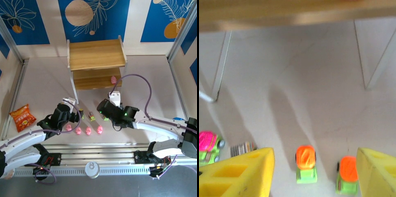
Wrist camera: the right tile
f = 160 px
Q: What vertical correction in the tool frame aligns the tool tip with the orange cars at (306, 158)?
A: 9.3 cm down
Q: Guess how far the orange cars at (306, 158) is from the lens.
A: 21.2 cm
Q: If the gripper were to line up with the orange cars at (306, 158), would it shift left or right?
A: left
